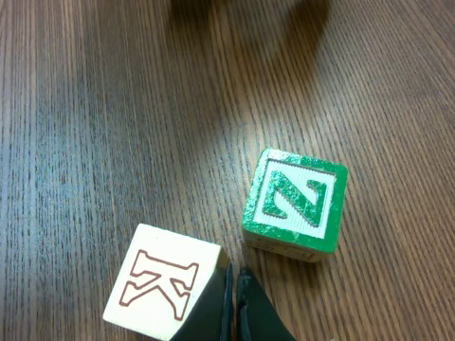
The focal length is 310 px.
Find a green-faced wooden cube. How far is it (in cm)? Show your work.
Pixel: (292, 213)
Edge pixels: (248, 196), (340, 216)
Size in the image = sqrt((340 - 248)**2 + (216 - 196)**2) = 94 px
Actual size ~ 3.0 cm
Distance from the camera = focal length * actual size / size in the image = 310 * 3.0 / 94 = 9.9 cm
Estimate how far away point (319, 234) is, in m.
0.10
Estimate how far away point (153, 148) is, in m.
0.14
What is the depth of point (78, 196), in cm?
13.7
